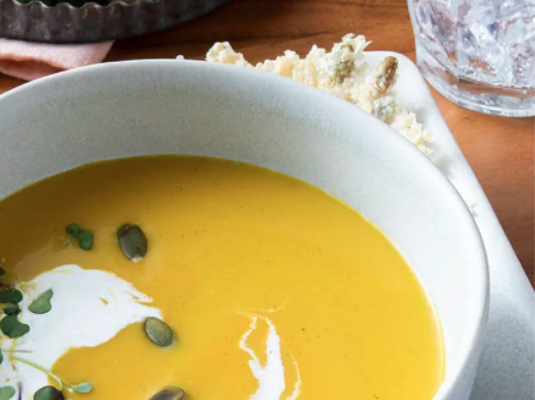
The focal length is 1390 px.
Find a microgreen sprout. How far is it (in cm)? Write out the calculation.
Pixel: (56, 378)
Endpoints: (10, 356), (88, 391)
Size in pixels = sqrt((88 - 10)^2 + (391 - 356)^2) = 85 px
True size ≈ 2.2 cm
Distance from the camera = focal length * true size / size in pixels = 1390 * 2.2 / 85 = 36.0 cm
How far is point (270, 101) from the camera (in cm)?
39.1
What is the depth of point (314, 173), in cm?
39.7
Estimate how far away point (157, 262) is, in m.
0.381
